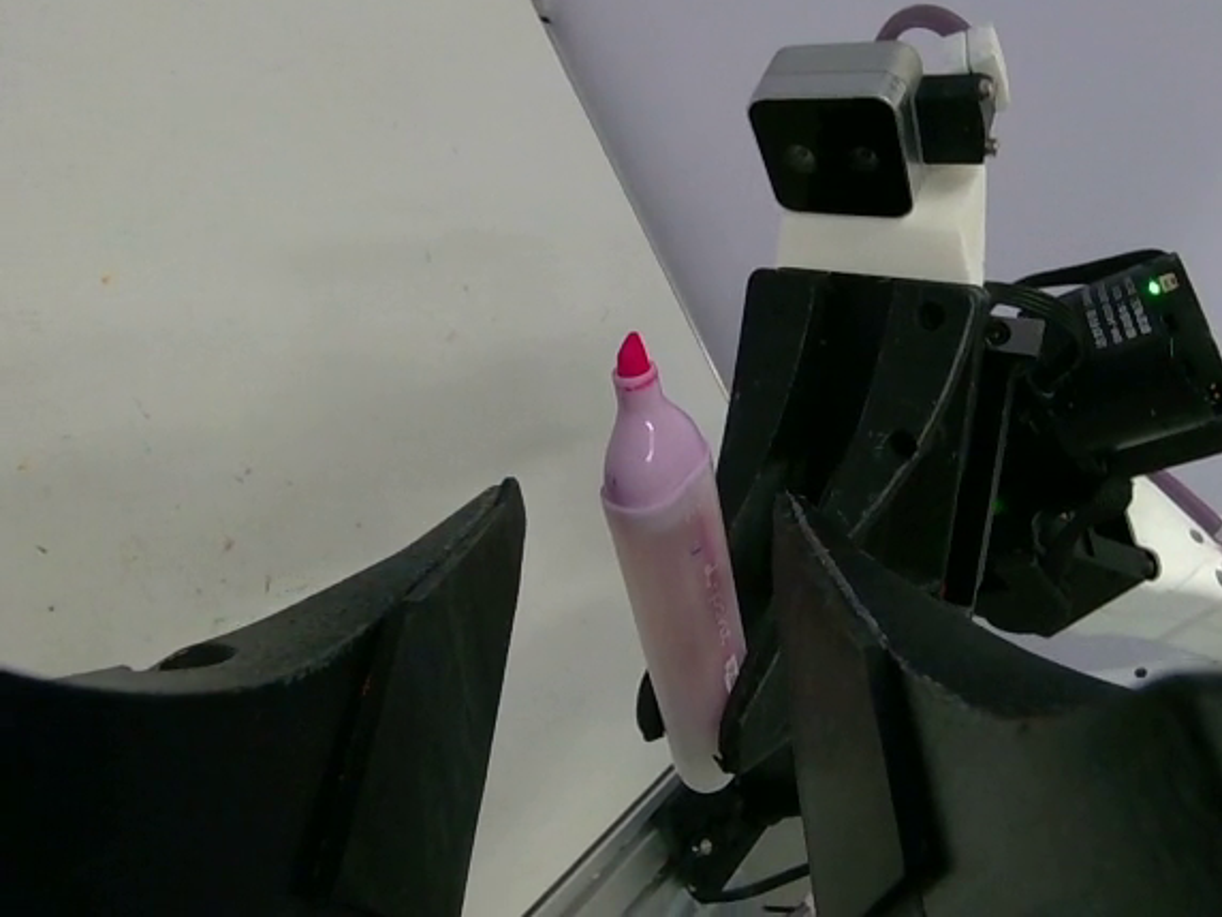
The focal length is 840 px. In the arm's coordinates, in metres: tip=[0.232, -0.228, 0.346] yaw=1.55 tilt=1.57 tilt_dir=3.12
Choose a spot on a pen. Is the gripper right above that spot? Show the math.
Pen: at (667, 576)
Going straight down, the gripper lands at: (647, 508)
Error right in the picture ≈ 0.006 m
Error up in the picture ≈ -0.011 m
Picture right, in the arm's axes = (cos(yaw), sin(yaw)) = (cos(1.55), sin(1.55)) = (0.021, 1.000)
Picture up, in the arm's axes = (-sin(yaw), cos(yaw)) = (-1.000, 0.021)
Move = error right × picture right + error up × picture up = 0.006 × (0.021, 1.000) + (-0.011) × (-1.000, 0.021) = (0.011, 0.006) m
Target = tip + move = (0.232, -0.228) + (0.011, 0.006) = (0.243, -0.222) m
Length of the move = √(0.011² + 0.006²) = 0.013 m
Lined up (within 0.02 m)? 0.013 < 0.02, so yes
